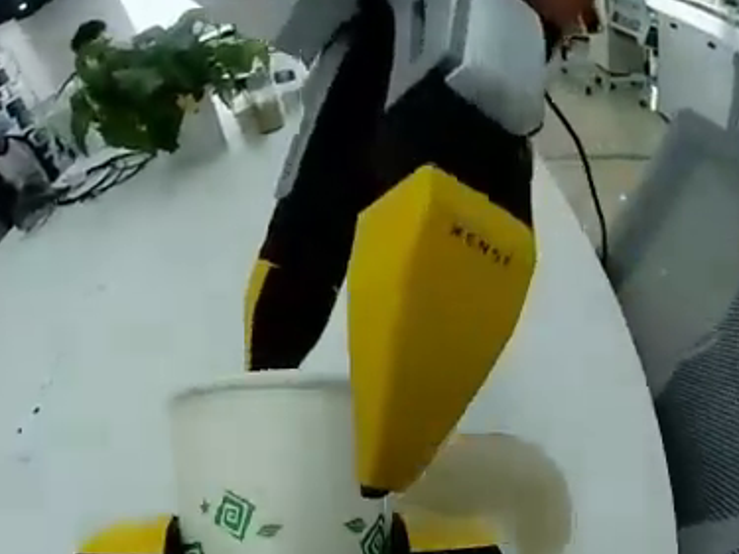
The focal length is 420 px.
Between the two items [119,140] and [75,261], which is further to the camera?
[119,140]

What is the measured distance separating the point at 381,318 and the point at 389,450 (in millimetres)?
23

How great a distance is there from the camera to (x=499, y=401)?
0.945 ft

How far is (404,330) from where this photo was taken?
0.06 metres

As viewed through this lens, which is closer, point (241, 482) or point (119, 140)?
point (241, 482)

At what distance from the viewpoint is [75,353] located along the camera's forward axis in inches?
15.66

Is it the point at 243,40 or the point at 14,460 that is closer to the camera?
the point at 14,460

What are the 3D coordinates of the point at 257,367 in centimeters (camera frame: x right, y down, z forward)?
(-3.9, 3.2, 13.9)

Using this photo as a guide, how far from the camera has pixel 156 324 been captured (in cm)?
40.9

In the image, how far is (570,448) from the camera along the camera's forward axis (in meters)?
0.25

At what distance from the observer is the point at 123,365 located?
1.218ft

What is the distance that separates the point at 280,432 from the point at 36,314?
0.62m

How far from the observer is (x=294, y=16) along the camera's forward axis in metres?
0.12

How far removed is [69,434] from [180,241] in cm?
29.7

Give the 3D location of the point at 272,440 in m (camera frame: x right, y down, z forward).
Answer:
(-0.020, 0.035, 0.083)

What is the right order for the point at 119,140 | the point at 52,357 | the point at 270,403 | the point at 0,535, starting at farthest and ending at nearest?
the point at 119,140
the point at 52,357
the point at 0,535
the point at 270,403

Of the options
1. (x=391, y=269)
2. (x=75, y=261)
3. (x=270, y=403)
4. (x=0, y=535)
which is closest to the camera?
(x=391, y=269)

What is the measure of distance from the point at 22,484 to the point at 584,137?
2749 millimetres

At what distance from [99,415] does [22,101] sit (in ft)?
19.87

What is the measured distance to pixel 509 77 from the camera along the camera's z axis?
0.06m

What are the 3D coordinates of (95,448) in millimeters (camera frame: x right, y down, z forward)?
(-247, 156, 299)

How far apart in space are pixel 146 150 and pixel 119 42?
0.23 metres

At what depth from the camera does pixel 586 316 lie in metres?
0.33
